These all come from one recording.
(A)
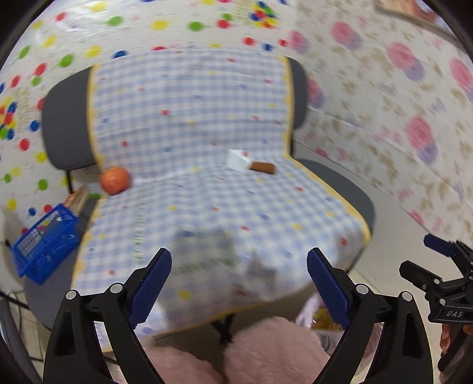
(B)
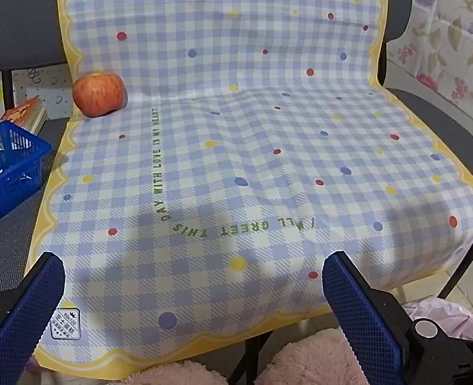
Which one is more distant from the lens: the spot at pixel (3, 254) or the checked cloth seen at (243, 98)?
the checked cloth seen at (243, 98)
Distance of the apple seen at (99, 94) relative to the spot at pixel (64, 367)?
around 36.7 cm
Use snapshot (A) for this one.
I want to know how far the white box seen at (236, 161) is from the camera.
around 49.0 cm
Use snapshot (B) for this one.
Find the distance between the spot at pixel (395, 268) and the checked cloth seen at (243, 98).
around 33.8 cm
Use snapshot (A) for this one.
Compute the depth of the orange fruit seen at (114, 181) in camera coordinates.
around 36.2 cm
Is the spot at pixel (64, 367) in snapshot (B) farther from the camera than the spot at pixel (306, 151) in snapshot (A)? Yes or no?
no
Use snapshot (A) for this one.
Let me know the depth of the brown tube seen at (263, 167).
around 47.2 cm
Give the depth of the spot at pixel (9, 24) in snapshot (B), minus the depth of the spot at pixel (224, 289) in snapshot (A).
16.4 cm
